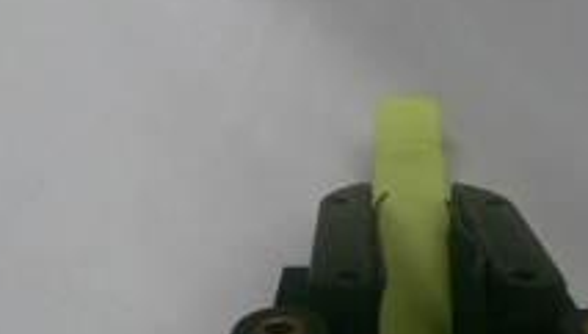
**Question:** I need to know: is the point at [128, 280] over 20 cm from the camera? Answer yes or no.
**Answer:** no

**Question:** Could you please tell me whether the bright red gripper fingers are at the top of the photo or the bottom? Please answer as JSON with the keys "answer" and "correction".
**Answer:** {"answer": "bottom", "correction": "The gripper fingers are dark, close to black, rather than bright red."}

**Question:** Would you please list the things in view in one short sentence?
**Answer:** A yellow-green strip, two dark gripper fingers and a plain pale surface are in view.

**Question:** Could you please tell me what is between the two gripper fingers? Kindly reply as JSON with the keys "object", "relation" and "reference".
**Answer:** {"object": "yellow-green strip", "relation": "between", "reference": "the two gripper fingers"}

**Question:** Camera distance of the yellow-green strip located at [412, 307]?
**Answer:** 9 cm

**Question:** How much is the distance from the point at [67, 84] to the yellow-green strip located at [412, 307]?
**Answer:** 10 cm

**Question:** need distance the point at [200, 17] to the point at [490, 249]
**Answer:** 10 cm

